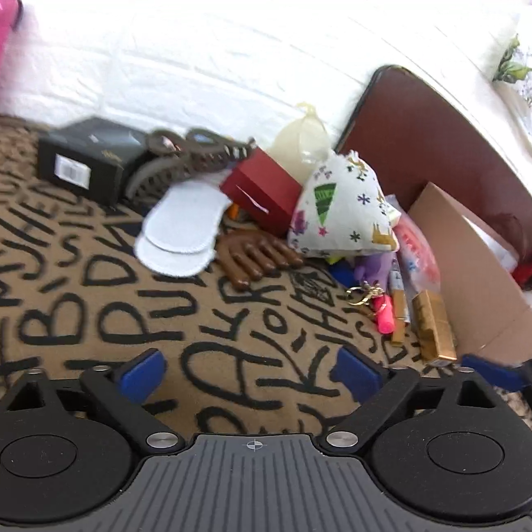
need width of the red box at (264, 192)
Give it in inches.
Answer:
2.9
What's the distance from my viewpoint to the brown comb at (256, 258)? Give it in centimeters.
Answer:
26.6
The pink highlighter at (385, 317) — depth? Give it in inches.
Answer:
10.7
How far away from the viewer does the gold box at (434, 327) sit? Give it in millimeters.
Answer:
272
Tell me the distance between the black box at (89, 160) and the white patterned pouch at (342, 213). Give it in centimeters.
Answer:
22.9
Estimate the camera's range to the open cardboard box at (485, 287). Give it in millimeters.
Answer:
270
